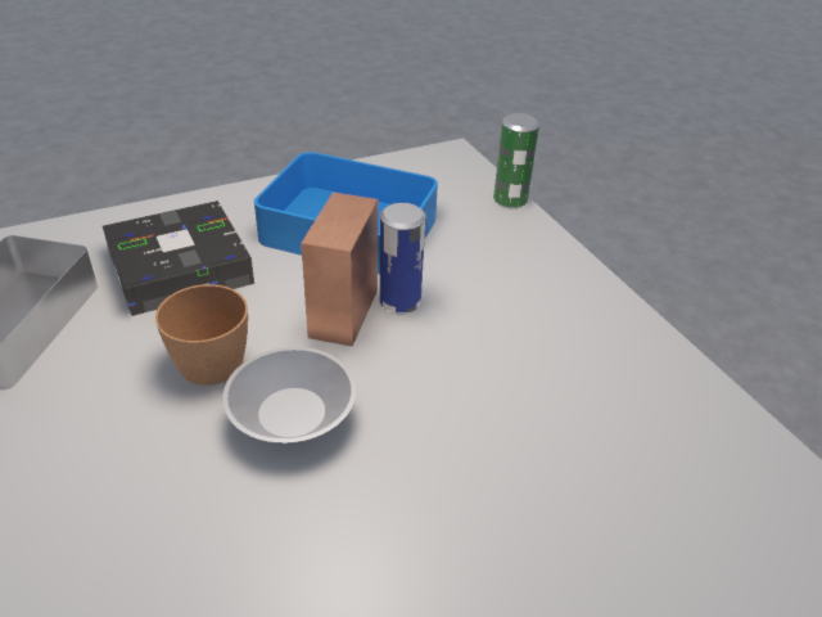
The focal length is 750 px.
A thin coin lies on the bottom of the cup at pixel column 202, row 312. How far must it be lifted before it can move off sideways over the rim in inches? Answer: 3
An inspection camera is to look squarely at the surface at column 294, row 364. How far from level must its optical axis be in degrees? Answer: 43
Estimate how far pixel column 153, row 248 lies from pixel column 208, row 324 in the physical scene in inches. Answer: 6
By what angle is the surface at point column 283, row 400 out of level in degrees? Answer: 0
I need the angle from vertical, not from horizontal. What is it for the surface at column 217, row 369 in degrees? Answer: 12
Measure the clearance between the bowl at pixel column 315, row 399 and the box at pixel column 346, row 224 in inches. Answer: 2
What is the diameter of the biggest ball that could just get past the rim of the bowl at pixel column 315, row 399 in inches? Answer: 5
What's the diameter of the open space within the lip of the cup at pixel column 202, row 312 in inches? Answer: 4
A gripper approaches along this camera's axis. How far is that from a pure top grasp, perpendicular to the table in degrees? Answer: 50
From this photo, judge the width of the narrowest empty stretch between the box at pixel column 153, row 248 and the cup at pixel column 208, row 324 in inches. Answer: 3
